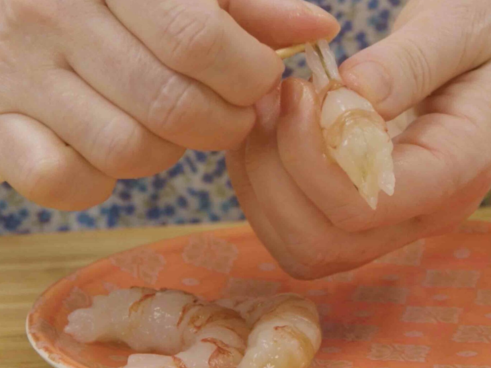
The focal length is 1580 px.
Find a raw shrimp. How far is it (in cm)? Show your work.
Position in the image: (164, 334)
Edges: (71, 314), (243, 353)
Apparent size = √((243 − 71)² + (353 − 314)²) = 176 px
Real size ≈ 5.5 cm
Distance from the camera = focal length × real size / apparent size = 1580 × 5.5 / 176 = 49.4 cm
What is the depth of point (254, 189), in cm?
49.8
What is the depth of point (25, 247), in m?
0.613
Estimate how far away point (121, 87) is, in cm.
45.9
